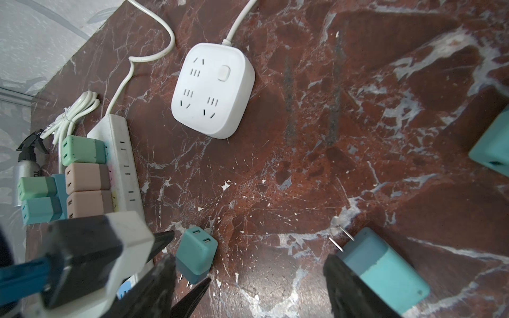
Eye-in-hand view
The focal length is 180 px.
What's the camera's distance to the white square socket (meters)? Approx. 0.208 meters.
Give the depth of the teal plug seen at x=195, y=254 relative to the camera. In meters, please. Approx. 0.207 meters.
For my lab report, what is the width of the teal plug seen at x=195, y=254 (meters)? Approx. 0.045 meters.
